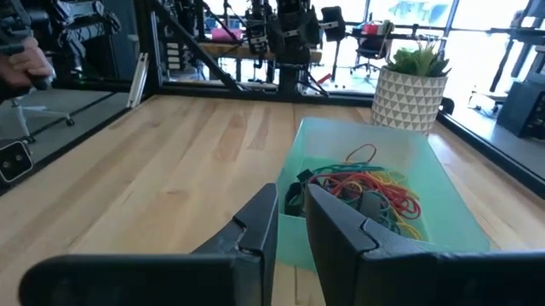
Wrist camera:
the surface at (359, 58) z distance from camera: 363.7 cm
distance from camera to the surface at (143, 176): 39.4 cm
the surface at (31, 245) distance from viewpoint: 27.5 cm
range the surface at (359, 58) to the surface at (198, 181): 371.0 cm
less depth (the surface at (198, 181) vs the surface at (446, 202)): The surface at (446, 202)
